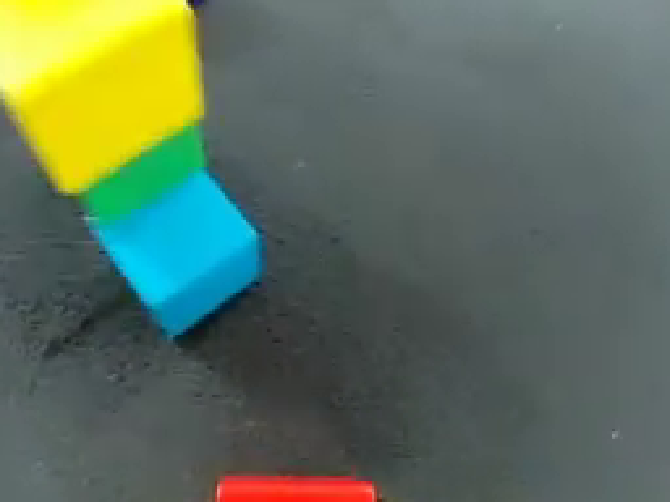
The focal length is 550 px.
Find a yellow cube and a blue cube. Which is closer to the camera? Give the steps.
Yellow cube: pixel (77, 32), depth ~ 7.0 cm
Blue cube: pixel (189, 252), depth ~ 12.6 cm
Depths: 7.0 < 12.6
Answer: yellow cube
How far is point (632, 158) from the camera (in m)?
0.183
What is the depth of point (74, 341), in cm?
14.8
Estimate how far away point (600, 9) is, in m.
0.209
